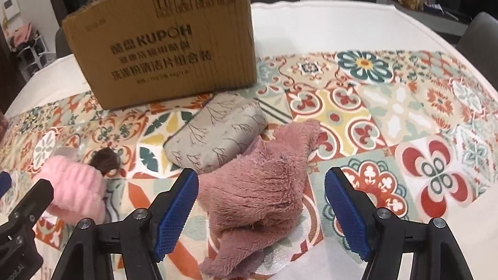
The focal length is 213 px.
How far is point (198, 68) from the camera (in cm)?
23.1
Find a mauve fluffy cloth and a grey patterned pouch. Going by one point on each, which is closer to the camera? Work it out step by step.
Mauve fluffy cloth: pixel (262, 187), depth ≈ 10.9 cm
Grey patterned pouch: pixel (217, 139), depth ≈ 18.1 cm
Depths: 10.9 < 18.1
Closer: mauve fluffy cloth
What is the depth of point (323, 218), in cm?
14.8
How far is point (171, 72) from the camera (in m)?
0.23
